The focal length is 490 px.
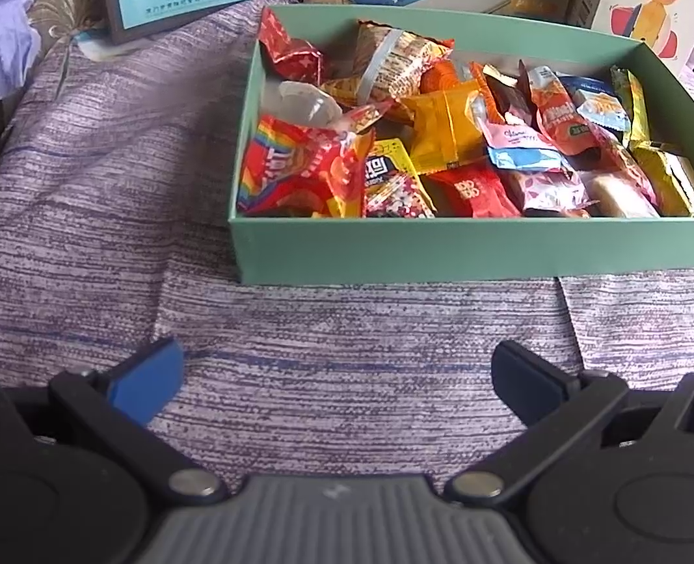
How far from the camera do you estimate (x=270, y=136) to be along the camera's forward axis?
0.278 metres

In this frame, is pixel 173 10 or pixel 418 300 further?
pixel 173 10

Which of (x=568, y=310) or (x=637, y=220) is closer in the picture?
(x=637, y=220)

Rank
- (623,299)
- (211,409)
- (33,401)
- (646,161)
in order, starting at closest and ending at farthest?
(33,401) → (211,409) → (623,299) → (646,161)

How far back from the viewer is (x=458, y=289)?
279 millimetres

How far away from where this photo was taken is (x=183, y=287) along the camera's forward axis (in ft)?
0.870

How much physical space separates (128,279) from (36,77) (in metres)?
0.282

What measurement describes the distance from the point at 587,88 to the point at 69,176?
430mm

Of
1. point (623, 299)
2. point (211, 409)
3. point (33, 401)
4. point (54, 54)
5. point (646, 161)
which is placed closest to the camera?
point (33, 401)

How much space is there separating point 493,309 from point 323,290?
0.323 feet

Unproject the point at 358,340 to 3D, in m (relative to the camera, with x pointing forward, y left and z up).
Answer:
(0.258, -0.006, -0.031)

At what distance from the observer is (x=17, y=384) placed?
8.72 inches

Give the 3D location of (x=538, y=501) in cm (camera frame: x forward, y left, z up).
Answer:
(5.8, -2.6, -3.1)

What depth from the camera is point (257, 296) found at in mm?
269

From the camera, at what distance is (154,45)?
367mm

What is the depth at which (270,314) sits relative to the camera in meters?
0.261

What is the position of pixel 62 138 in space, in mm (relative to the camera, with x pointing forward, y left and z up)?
(321, 224, 107)

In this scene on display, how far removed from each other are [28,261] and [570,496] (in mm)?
311

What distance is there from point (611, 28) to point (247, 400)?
493 mm

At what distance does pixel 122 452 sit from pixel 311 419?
17.1cm

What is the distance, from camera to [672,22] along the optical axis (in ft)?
1.240

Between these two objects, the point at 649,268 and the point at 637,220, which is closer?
the point at 637,220

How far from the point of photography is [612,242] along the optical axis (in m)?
0.259
